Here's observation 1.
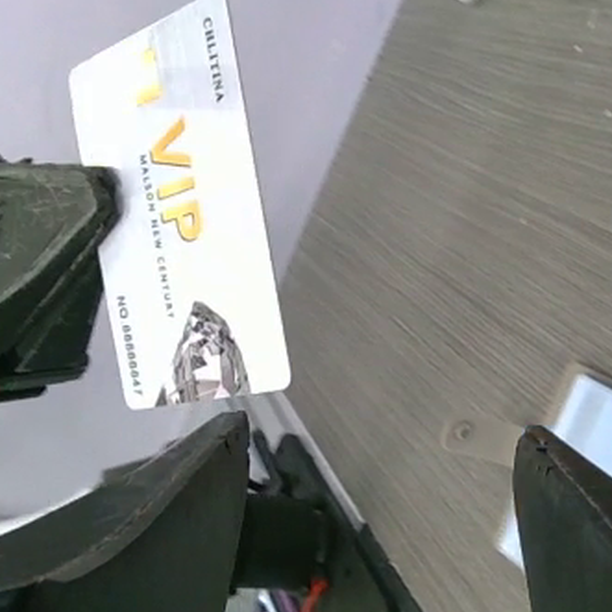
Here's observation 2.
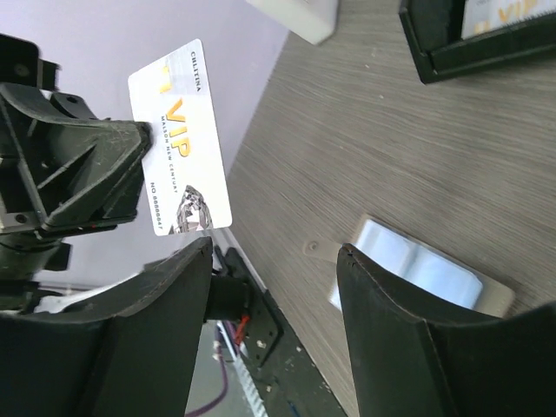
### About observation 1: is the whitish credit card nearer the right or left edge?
Left.

